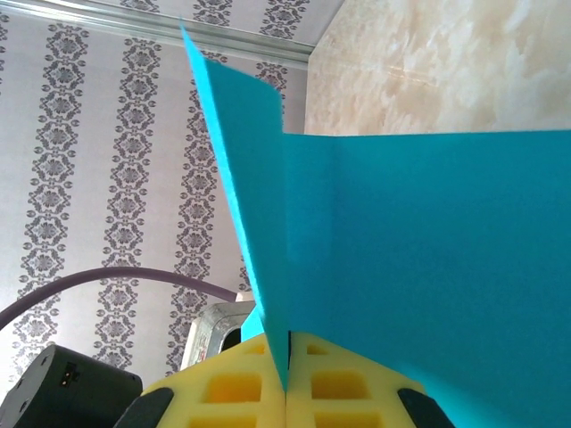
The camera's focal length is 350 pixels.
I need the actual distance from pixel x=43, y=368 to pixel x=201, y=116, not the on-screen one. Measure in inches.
It's about 23.9 inches.
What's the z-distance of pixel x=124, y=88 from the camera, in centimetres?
I'd estimate 69.1 centimetres.
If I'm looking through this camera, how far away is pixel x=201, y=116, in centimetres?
72.4 centimetres, roughly.
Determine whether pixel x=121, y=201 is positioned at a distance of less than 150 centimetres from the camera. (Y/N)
Y
